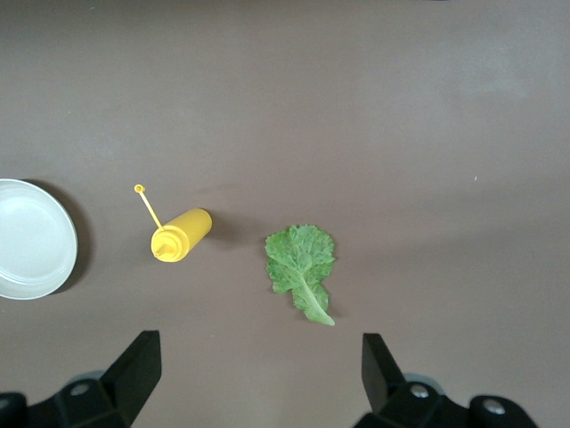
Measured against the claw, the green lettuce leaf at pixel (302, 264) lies right.
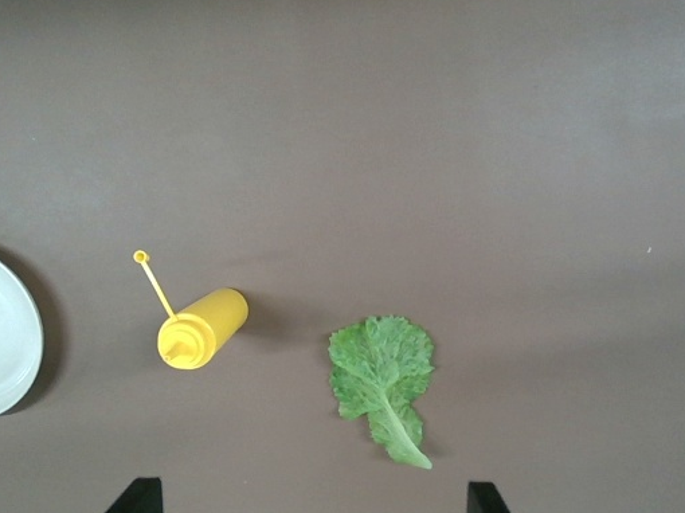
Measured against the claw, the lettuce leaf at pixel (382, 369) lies right.
